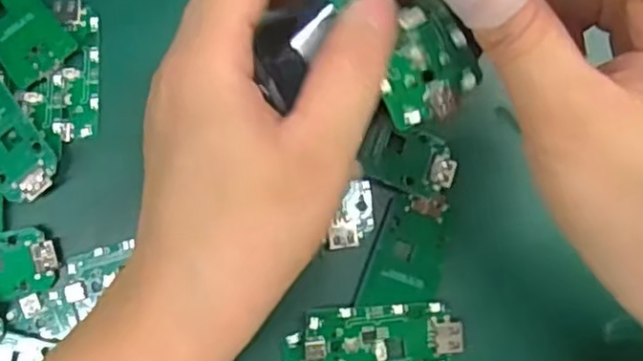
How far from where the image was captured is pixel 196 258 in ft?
0.57

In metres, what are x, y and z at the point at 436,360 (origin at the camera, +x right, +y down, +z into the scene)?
(0.046, 0.075, 0.296)

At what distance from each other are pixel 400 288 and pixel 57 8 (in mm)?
195

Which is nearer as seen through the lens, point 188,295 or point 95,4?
point 188,295

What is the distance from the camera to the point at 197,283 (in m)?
0.17

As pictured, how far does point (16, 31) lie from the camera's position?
281 millimetres

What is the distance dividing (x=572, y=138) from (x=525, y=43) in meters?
0.03

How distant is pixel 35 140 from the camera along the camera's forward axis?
27.7 cm

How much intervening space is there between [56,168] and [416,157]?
15.5 centimetres

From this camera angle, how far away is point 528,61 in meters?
0.19

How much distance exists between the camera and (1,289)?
28.4cm

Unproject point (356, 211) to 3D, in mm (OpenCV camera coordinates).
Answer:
(14, 13, 299)

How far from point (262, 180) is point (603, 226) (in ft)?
0.30

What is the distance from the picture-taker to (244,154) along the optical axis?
175 mm

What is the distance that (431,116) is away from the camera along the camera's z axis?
0.21 meters

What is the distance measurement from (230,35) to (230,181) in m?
0.04

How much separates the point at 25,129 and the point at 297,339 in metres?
0.15

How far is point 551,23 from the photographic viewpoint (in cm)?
18.6

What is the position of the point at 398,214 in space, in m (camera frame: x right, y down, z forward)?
(0.031, 0.014, 0.295)
